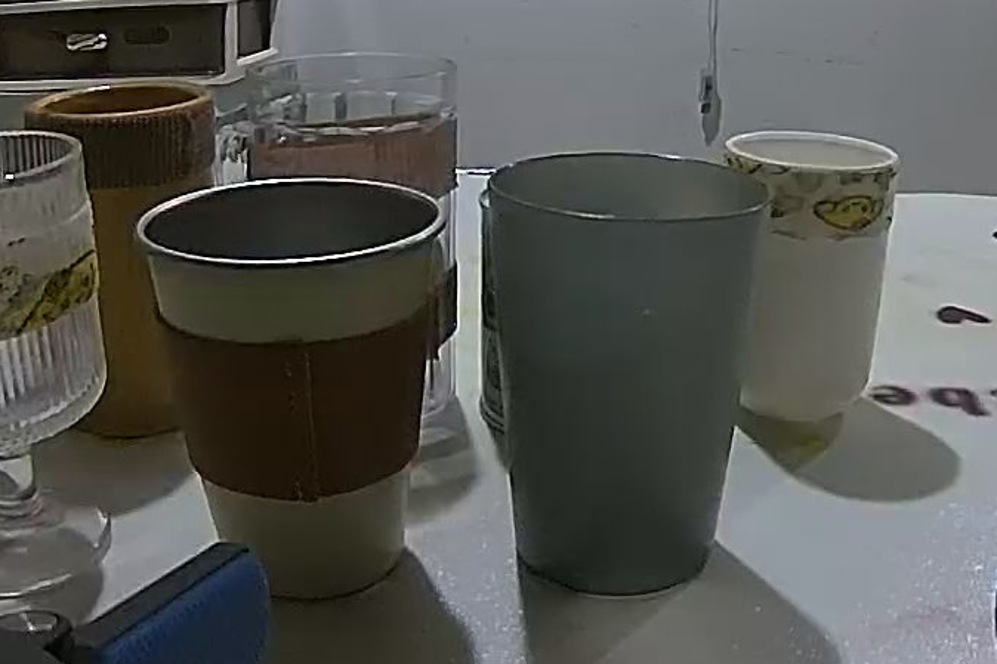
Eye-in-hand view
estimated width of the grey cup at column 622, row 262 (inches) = 2.5
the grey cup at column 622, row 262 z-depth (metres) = 0.265
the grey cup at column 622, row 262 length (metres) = 0.125
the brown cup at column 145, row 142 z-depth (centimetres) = 33.7
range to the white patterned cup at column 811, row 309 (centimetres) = 38.8
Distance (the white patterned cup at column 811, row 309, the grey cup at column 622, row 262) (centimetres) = 14.0
